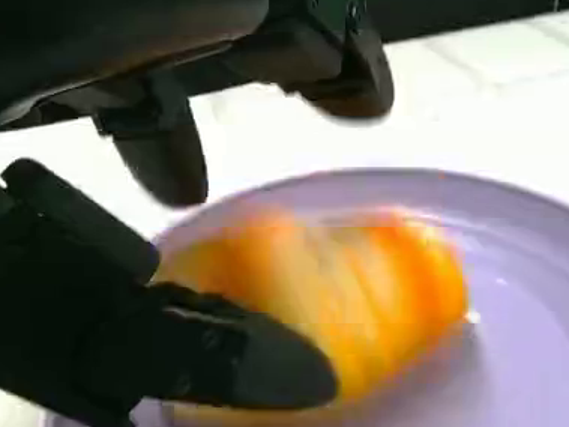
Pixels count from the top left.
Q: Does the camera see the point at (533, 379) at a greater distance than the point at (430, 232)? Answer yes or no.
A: No
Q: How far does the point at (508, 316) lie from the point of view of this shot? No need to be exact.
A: I'd estimate 21 cm.
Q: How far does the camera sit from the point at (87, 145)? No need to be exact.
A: Close to 40 cm.
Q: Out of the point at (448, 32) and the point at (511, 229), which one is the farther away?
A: The farther one is the point at (448, 32).
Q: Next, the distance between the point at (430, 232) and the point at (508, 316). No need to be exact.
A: Estimated: 5 cm.
